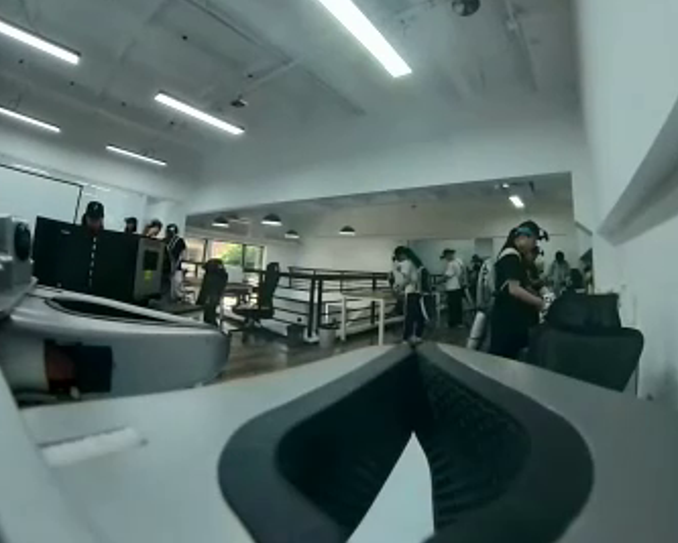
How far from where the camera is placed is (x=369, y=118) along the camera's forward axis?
12.636ft

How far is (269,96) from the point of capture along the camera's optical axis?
4058mm

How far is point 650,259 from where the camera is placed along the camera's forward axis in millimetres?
1023

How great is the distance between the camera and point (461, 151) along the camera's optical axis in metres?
3.009

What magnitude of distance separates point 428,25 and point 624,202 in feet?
6.908

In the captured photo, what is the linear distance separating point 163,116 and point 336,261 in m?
4.265

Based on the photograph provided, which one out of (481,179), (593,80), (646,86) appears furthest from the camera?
(481,179)

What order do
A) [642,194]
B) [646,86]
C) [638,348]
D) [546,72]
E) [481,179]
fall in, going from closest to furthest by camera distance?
[646,86] < [638,348] < [642,194] < [546,72] < [481,179]

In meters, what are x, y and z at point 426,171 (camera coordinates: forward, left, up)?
(3.311, -0.989, 1.141)

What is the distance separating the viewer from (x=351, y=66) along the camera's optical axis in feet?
9.598

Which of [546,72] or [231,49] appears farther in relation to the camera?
[231,49]

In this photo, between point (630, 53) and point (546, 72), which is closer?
point (630, 53)

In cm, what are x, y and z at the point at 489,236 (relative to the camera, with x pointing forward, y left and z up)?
(475.7, -252.0, 52.0)

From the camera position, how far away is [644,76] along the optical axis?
43.5 cm

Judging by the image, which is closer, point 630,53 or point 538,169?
point 630,53

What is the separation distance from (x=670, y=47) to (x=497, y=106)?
9.742 feet

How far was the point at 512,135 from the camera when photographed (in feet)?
8.565

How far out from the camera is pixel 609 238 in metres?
1.986

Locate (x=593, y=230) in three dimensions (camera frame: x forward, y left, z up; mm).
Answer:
(2132, -2239, 267)

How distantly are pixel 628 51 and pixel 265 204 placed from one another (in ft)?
17.120

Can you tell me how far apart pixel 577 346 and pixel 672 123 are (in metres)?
0.920

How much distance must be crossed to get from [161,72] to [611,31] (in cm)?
519.1

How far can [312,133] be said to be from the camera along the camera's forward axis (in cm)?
453.1
